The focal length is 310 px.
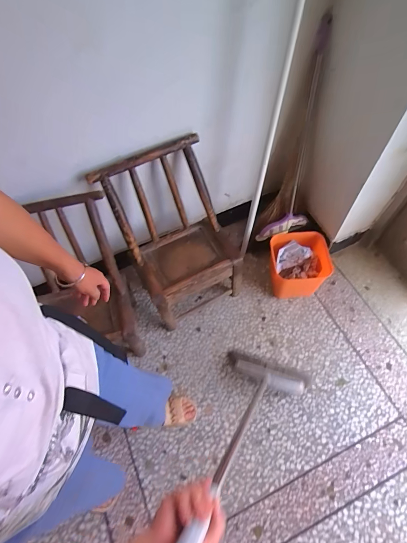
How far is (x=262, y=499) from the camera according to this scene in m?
1.06

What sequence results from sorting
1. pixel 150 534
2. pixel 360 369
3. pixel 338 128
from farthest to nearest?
pixel 338 128 → pixel 360 369 → pixel 150 534

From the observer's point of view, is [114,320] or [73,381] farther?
[114,320]

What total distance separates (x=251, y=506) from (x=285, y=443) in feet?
0.78

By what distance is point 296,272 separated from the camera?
52.00 inches

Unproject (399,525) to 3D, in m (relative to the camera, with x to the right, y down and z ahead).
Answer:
(0.645, 0.833, 1.003)

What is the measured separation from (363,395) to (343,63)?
1.26 meters

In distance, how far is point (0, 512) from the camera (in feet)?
1.09

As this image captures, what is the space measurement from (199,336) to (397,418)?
82.0 cm

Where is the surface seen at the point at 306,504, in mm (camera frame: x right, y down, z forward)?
(352, 796, 1041)

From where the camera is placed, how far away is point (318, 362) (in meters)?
1.25

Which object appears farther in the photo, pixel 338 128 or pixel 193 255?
pixel 338 128

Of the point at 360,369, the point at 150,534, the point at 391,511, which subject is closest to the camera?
the point at 150,534

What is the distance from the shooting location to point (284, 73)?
103.7 cm

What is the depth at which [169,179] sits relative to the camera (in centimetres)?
114.2

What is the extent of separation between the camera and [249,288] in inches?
56.94

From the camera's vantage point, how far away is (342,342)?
4.231 ft

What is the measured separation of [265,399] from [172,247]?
0.71 meters

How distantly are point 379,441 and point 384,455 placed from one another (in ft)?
0.14

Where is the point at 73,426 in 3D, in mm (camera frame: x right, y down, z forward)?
(-177, 212, 417)

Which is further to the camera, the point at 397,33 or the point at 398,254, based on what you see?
the point at 398,254

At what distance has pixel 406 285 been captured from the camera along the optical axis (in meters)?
1.39

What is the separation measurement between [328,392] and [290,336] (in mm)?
257
